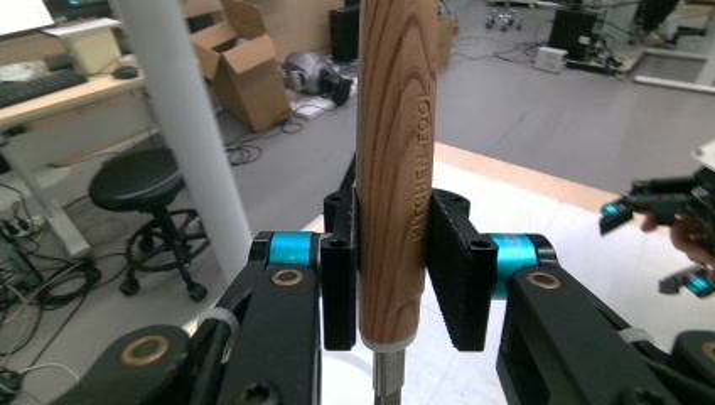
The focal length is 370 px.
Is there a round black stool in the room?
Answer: Yes, on the left side.
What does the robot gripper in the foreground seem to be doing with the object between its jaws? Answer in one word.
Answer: Holding
From this vantage point, how far off is point <81, 32> (cm)? Return JSON.
Answer: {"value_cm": 130.1}
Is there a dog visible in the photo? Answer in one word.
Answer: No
need distance the wooden handle at <393, 169> to point <589, 326>
Use cm. Return JSON.
Answer: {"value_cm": 5.2}
I need to know if point <663, 90> is closer than 400 cm to the camera. Return JSON.
Answer: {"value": true}
For this image, determine the depth of point <324, 130>. Use cm. Return JSON.
Answer: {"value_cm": 226.9}
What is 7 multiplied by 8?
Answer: Seven multiplied by eight is 56.
